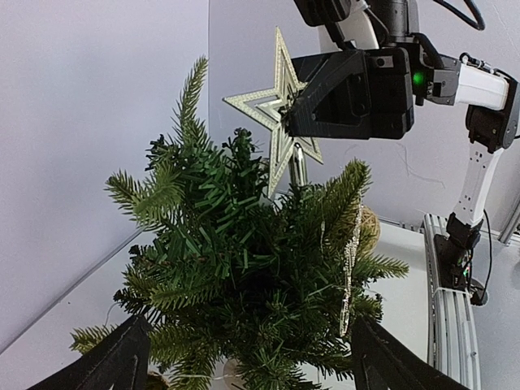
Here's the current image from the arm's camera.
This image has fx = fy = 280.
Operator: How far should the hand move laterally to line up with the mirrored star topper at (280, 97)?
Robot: Approximately 15 mm to the right.
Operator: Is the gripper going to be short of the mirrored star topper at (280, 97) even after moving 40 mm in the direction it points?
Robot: yes
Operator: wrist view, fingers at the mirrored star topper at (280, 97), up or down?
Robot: Up, as the camera sees it.
